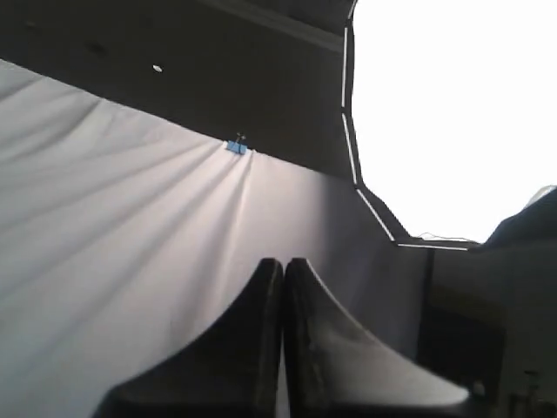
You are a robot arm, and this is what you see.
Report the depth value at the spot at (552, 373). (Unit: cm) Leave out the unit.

112.0

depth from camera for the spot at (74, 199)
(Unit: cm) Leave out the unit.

99.6

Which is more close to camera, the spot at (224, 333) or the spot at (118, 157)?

spot at (224, 333)

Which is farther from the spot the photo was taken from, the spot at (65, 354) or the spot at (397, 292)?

spot at (397, 292)

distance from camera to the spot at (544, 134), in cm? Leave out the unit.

52.2

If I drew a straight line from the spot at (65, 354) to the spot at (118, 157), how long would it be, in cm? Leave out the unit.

45.1

